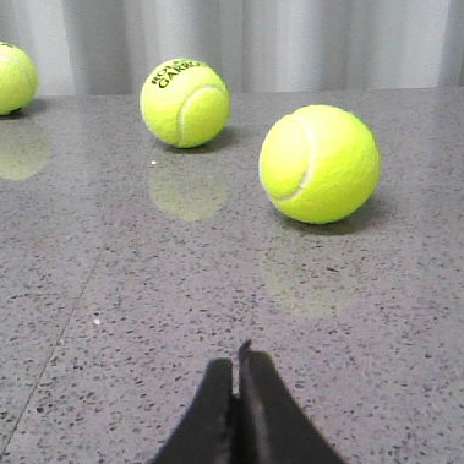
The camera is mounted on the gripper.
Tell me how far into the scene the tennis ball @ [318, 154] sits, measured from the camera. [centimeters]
31.0 cm.
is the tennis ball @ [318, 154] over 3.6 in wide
Nope.
